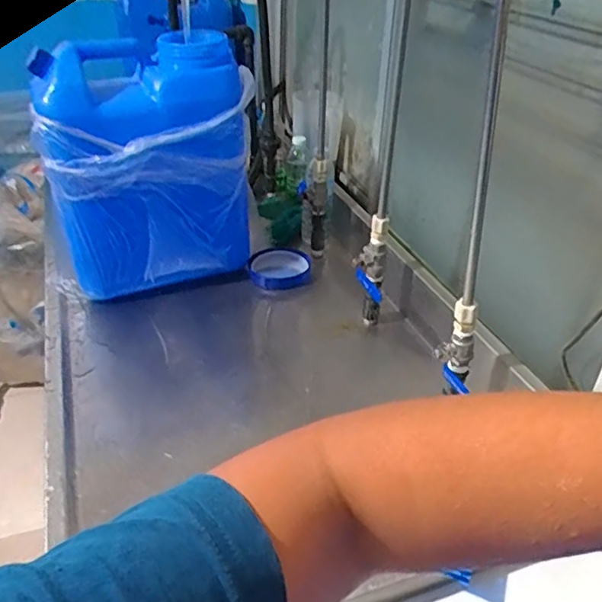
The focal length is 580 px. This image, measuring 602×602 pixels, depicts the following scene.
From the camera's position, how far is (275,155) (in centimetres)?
147.6

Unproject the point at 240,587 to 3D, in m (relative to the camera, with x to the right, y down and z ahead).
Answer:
(-0.022, 0.102, 0.206)

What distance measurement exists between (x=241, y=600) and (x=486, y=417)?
122mm

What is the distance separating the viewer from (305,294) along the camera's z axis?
111.7cm

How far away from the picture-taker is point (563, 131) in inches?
37.45

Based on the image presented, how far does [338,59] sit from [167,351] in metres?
0.904

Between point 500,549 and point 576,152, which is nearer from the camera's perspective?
point 500,549

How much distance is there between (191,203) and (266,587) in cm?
90.5

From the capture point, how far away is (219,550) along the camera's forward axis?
213mm

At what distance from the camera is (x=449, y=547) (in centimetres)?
24.3

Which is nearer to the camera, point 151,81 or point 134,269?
point 151,81

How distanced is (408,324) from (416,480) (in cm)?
79.7

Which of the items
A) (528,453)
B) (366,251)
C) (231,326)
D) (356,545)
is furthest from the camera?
(231,326)

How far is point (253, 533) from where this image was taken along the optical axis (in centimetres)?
22.1

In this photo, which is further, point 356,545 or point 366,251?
point 366,251

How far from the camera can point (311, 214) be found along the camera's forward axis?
1.193 metres

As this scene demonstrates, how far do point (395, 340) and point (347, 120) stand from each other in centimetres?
67.1

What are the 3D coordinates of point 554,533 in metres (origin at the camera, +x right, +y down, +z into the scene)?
(0.101, 0.093, 0.231)

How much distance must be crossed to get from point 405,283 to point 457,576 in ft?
1.699

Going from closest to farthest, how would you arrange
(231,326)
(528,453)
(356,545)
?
1. (528,453)
2. (356,545)
3. (231,326)

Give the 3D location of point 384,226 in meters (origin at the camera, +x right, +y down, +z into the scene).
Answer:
(0.134, -0.119, 0.928)

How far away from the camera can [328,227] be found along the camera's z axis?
3.999 ft

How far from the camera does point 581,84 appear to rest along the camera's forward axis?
91.2 centimetres
